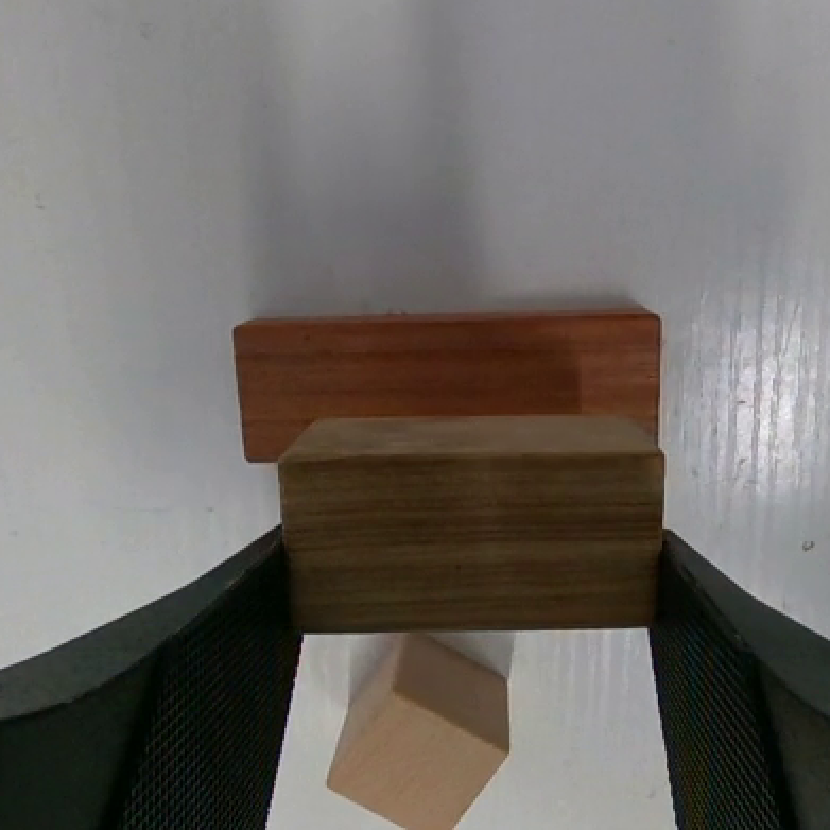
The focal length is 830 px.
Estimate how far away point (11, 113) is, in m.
0.171
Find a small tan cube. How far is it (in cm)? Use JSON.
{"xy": [421, 748], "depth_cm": 18.1}
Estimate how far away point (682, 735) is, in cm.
11.5
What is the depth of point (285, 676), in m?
0.131
